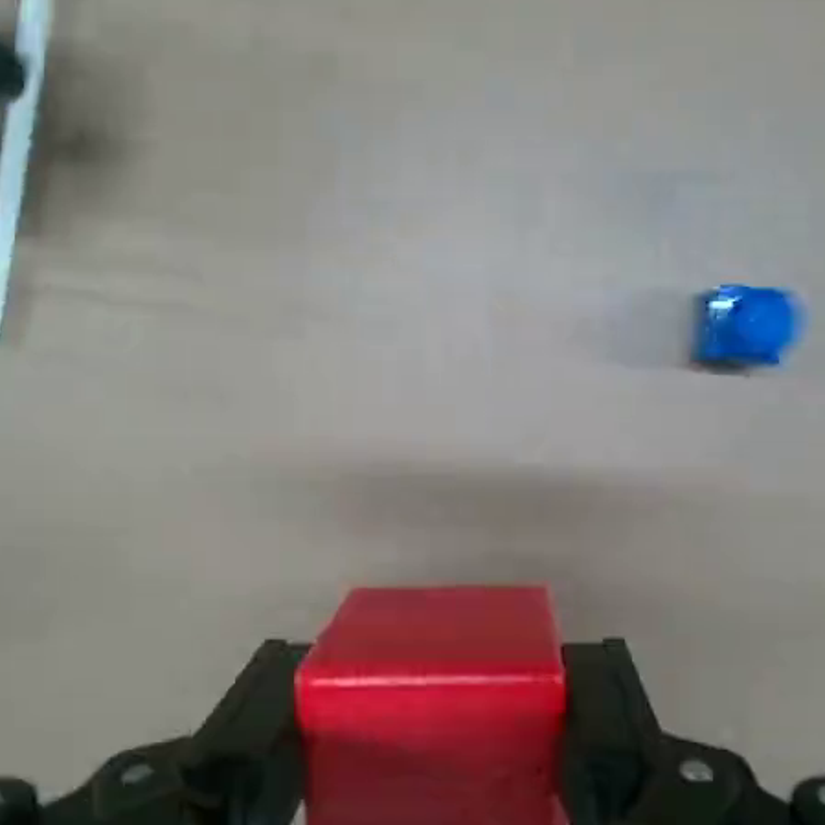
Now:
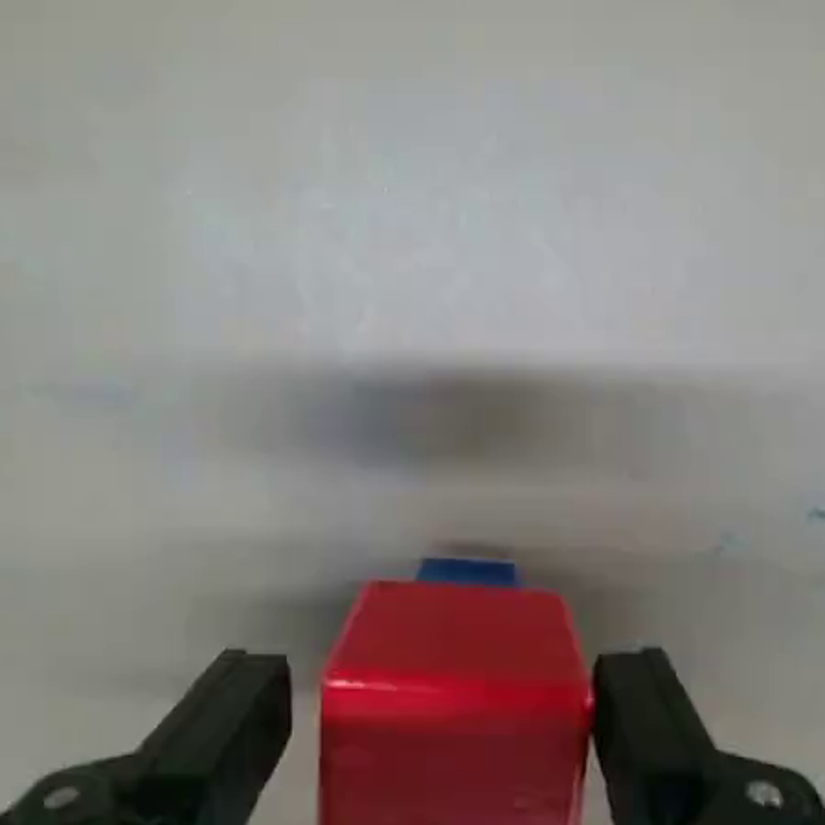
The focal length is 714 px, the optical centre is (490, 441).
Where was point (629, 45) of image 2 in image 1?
out of view
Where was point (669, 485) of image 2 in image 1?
out of view
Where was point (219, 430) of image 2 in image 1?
[566, 197]
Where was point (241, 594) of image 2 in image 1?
[571, 316]
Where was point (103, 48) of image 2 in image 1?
out of view
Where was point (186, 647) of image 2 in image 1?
[528, 355]
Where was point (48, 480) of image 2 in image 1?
[443, 229]
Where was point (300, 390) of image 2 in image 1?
[624, 170]
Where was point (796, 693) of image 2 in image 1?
out of view
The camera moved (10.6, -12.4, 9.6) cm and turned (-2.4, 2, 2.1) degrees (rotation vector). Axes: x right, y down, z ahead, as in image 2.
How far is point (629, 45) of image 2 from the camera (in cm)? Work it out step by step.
In image 1: out of view, so can't triangulate
Estimated depth ≈ 21.3 cm
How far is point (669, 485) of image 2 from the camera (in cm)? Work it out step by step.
In image 1: out of view, so can't triangulate
Estimated depth ≈ 23.1 cm
